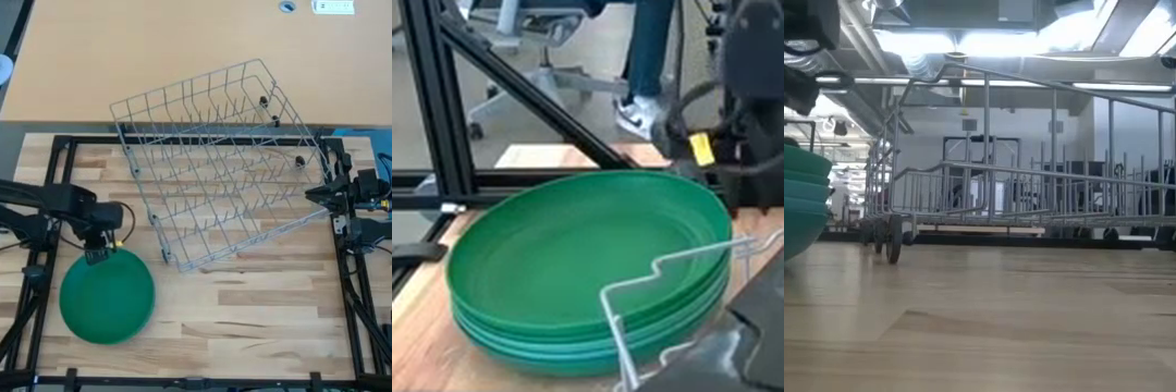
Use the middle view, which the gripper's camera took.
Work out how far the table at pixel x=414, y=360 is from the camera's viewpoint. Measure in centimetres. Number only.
66.5
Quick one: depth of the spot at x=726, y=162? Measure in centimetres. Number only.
60.5
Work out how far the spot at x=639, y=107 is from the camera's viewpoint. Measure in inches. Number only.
118.5
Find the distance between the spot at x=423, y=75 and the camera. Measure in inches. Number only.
33.5
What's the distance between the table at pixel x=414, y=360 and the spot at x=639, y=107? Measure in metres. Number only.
2.423
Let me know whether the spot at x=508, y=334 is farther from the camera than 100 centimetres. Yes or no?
no
